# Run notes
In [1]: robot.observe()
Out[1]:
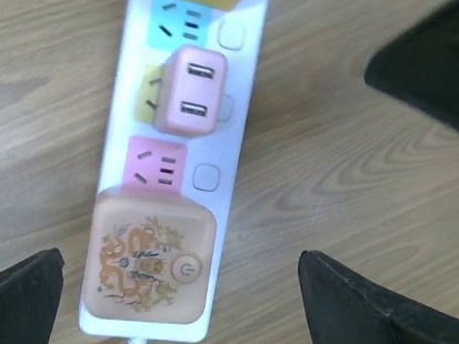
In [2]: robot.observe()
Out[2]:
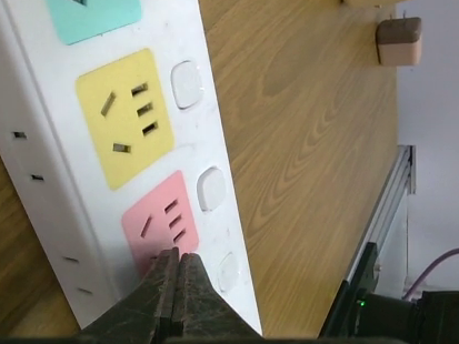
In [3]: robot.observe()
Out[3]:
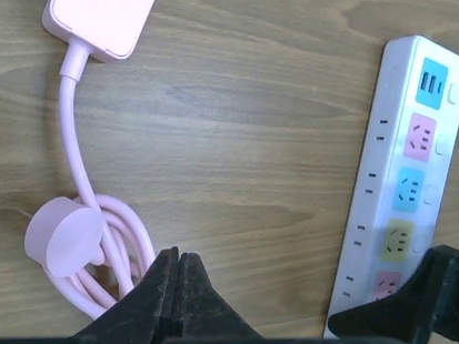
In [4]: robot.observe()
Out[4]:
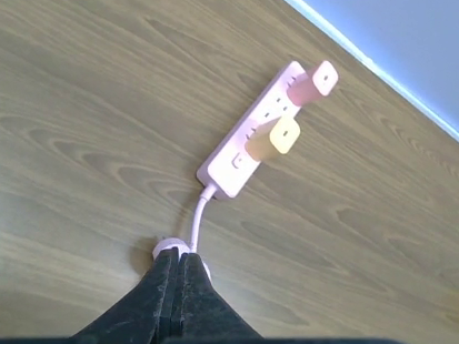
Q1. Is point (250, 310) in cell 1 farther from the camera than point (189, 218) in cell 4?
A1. no

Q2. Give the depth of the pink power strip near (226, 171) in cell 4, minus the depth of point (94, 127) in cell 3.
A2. 21.3 centimetres

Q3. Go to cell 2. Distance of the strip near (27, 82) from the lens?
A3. around 10.5 centimetres

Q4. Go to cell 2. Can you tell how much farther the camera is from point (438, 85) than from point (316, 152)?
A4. around 26.1 centimetres

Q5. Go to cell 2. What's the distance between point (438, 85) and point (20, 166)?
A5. around 61.5 centimetres

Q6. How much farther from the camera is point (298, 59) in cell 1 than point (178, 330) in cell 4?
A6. 22.4 centimetres

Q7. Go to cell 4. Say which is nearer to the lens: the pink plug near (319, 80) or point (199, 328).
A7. point (199, 328)

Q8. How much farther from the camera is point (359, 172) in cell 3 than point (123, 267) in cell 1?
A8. 17.1 centimetres

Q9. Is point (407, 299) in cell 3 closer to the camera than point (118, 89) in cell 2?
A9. no

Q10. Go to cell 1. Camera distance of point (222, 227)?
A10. around 26.0 centimetres

